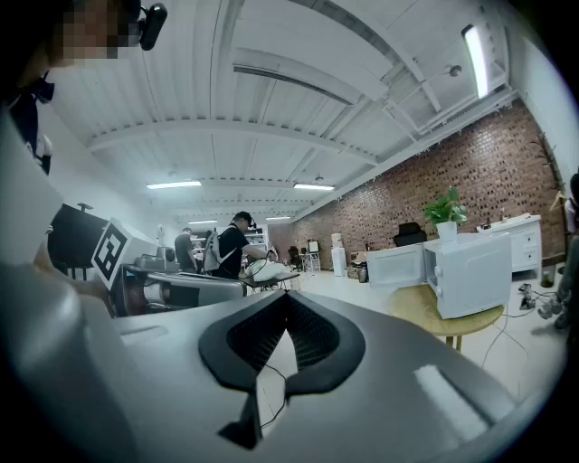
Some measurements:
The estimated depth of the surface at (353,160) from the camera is 2.93 m.
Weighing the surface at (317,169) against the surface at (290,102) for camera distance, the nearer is the surface at (290,102).
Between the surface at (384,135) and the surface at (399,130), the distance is 0.32 m.
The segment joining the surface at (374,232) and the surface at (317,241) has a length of 2.59 m.
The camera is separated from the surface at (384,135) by 2.07 m.
